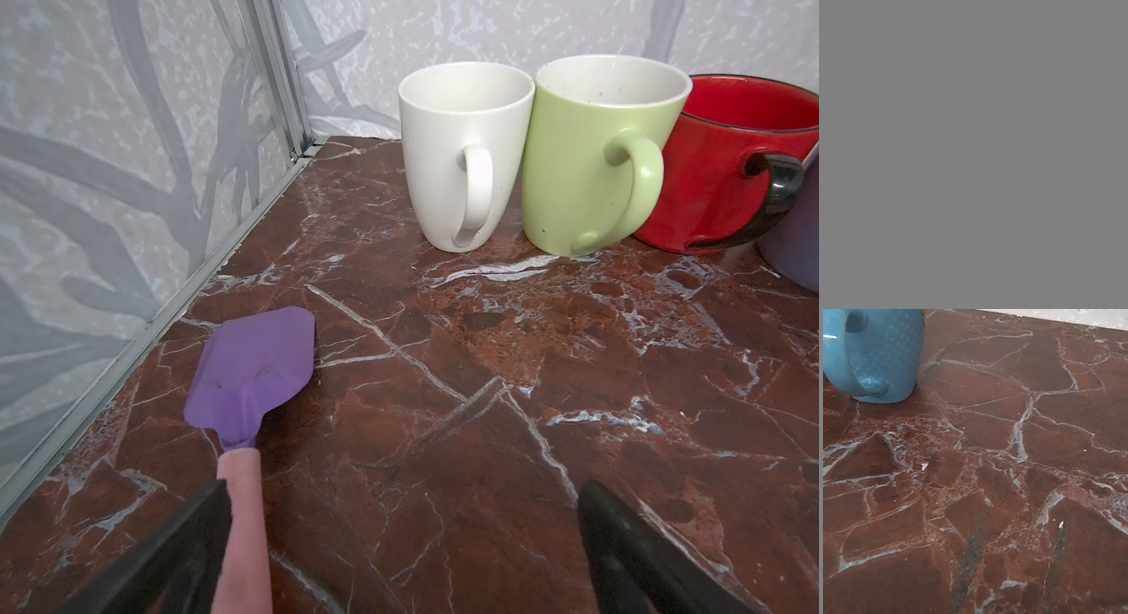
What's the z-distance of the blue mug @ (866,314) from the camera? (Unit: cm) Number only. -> 21
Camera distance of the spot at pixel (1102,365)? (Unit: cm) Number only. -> 32
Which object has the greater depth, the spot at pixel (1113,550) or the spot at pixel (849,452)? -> spot at pixel (849,452)
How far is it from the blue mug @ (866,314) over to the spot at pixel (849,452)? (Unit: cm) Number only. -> 9
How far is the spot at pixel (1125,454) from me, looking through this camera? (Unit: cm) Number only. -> 24
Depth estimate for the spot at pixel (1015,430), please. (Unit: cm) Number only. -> 26
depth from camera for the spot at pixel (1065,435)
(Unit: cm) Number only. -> 26
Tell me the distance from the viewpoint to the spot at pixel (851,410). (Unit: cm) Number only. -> 27
